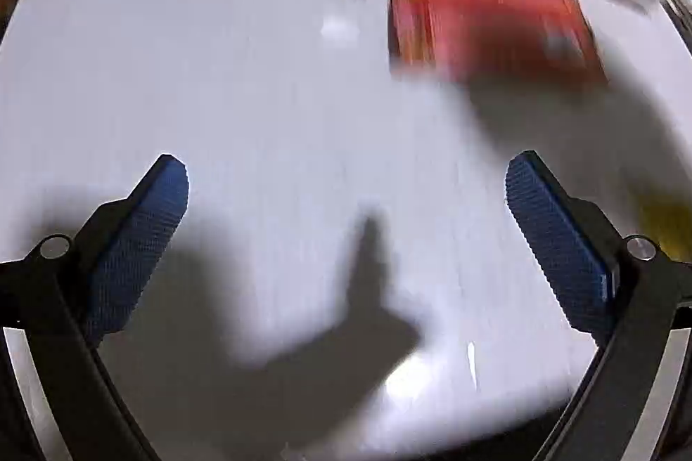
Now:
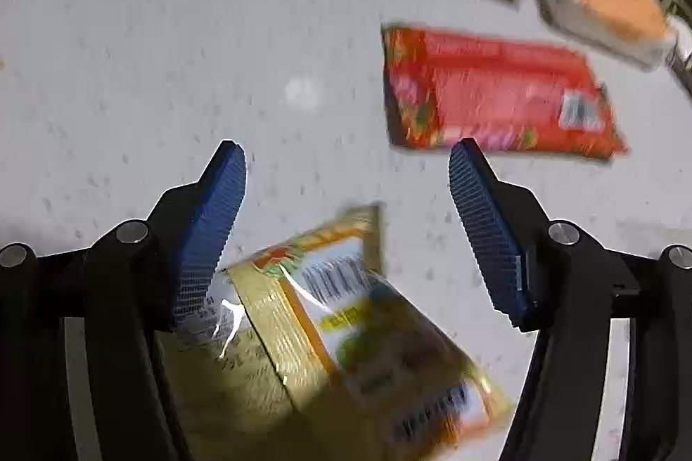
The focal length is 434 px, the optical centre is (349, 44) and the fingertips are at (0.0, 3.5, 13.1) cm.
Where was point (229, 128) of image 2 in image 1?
[251, 70]
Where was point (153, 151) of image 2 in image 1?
[189, 89]
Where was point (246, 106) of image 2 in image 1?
[268, 47]
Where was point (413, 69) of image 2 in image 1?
[413, 10]
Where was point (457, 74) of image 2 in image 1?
[452, 14]
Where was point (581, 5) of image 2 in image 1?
out of view
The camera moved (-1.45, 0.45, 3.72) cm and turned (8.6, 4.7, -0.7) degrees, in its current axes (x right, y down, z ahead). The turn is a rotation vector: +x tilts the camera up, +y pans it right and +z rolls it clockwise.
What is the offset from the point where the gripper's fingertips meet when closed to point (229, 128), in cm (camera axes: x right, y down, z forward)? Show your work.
Same point in image 1: (251, 70)
Lens distortion: too large to triangulate
Depth: about 17.1 cm
Right of the camera: about -4.9 cm
Down from the camera: about 3.4 cm
From the fingertips = (right, down, depth) - fingertips = (-4.9, 3.4, 17.1) - (0.0, 3.5, 13.1) = (-4.9, -0.1, 4.0) cm
Would the fingertips close on that exact spot? no
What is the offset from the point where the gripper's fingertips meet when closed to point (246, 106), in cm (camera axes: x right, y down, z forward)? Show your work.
Same point in image 1: (268, 47)
Lens distortion: too large to triangulate
Depth: about 18.1 cm
Right of the camera = (x - centre x) * depth / focal length = (246 - 349) * 18.1 / 434 = -4.3 cm
Down from the camera = (y - centre y) * depth / focal length = (106 - 44) * 18.1 / 434 = 2.6 cm
From the fingertips = (right, down, depth) - fingertips = (-4.3, 2.6, 18.1) - (0.0, 3.5, 13.1) = (-4.3, -0.9, 5.0) cm
Would the fingertips close on that exact spot? no
